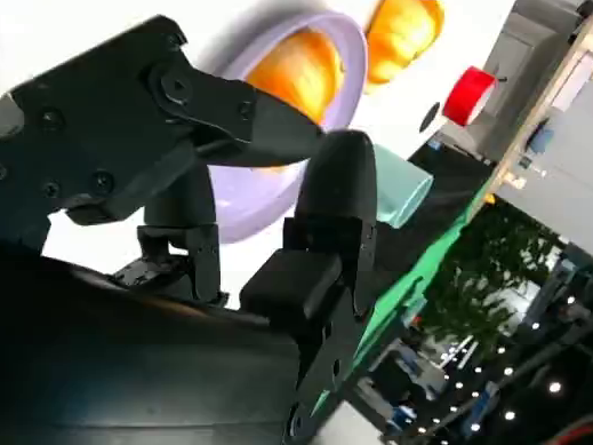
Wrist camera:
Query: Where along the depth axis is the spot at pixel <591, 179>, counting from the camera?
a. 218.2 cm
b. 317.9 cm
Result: a
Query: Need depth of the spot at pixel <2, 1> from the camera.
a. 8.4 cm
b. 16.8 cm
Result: b
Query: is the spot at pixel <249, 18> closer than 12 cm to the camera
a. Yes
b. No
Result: b
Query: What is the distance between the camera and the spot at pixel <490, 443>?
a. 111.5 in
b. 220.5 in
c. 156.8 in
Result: b
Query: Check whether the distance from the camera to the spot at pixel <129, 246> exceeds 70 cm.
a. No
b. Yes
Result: a
